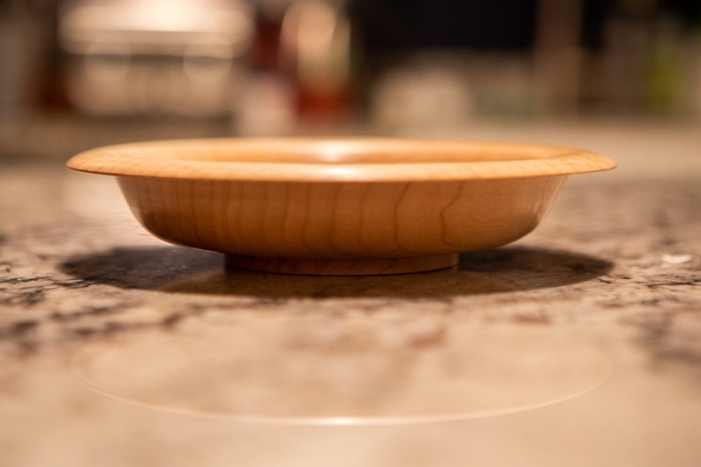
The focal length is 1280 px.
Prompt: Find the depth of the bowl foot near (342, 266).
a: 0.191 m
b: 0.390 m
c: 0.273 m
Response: b

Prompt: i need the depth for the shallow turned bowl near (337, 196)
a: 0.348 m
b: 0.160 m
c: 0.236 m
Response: a

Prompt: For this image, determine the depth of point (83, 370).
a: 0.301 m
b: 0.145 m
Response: a

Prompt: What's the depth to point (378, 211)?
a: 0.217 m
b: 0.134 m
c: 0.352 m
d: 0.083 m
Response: c

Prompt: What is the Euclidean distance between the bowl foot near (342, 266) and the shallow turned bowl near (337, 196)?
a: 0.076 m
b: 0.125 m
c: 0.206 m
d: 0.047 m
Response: d

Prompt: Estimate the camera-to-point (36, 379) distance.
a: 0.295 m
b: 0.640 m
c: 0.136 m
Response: a

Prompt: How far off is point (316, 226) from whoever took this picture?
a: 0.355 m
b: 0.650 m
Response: a

